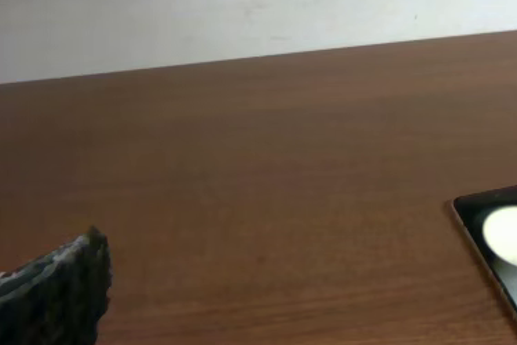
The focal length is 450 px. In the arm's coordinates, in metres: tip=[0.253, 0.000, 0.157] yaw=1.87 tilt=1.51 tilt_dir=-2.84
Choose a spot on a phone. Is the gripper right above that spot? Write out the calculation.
Phone: at (513, 218)
Spot straight below the gripper: below the image
Error right in the image: about 0.117 m
Error up in the image: about 0.172 m
Image right, in the arm's axes = (cos(yaw), sin(yaw)) = (cos(1.87), sin(1.87)) = (-0.295, 0.956)
Image up, in the arm's axes = (-sin(yaw), cos(yaw)) = (-0.956, -0.295)
Move = error right * image right + error up * image up = 0.117 * (-0.295, 0.956) + 0.172 * (-0.956, -0.295) = (-0.199, 0.061) m
New position = tip + move = (0.253, 0.000) + (-0.199, 0.061) = (0.054, 0.061) m
Length of the move = sqrt((-0.199)^2 + 0.061^2) = 0.208 m
Lined up (within 0.02 m)? 0.208 >= 0.02, so no
